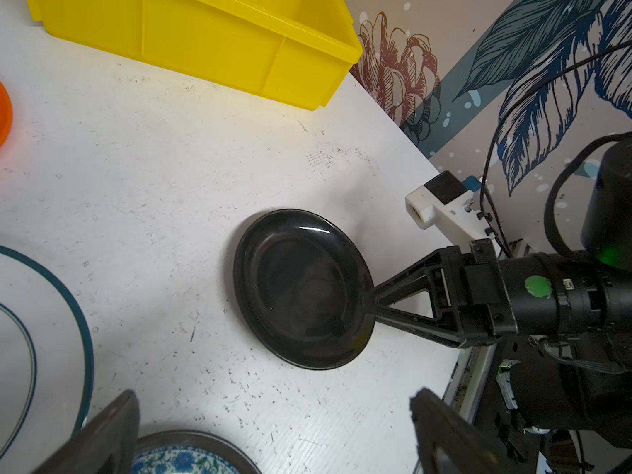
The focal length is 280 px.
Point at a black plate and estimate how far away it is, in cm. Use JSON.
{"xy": [302, 278], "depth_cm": 28.4}
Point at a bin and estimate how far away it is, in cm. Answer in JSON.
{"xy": [277, 49], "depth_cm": 33.2}
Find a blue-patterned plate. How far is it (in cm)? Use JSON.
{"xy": [186, 463], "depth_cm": 18.1}
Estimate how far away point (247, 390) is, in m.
0.219
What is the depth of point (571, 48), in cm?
38.0
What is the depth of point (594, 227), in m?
0.177
